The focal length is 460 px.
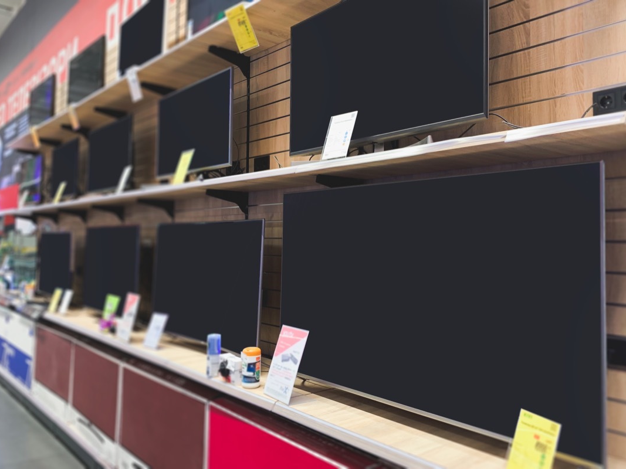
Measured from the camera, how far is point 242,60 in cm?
223

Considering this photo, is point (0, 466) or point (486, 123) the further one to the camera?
point (0, 466)

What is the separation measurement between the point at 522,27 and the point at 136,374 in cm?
217

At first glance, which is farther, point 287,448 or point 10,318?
point 10,318

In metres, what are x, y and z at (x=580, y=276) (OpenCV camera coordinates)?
(0.57, 0.09, 0.98)

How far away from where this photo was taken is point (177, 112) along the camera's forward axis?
8.42 feet

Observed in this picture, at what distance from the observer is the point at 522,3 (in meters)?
1.34

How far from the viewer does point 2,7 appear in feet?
21.5

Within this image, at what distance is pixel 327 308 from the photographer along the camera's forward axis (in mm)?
1551

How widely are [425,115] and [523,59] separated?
1.06ft

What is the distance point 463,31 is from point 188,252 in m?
1.66

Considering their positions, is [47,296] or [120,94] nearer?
[120,94]

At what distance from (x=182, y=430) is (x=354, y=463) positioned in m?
1.00

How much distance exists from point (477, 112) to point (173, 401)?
5.42ft

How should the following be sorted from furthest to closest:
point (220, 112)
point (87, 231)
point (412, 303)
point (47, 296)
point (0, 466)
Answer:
1. point (47, 296)
2. point (87, 231)
3. point (0, 466)
4. point (220, 112)
5. point (412, 303)

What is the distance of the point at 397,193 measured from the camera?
1.37 meters

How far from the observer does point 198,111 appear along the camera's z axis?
2369mm

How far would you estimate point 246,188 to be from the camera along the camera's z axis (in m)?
2.06

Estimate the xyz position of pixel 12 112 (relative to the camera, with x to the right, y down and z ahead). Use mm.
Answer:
(-4228, -1715, 6599)

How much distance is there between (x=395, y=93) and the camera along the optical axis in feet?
4.69

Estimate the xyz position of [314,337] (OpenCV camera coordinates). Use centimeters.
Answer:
(1, 35, 158)

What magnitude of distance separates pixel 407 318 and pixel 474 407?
11.4 inches

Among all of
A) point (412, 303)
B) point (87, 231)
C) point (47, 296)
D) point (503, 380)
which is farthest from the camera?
point (47, 296)
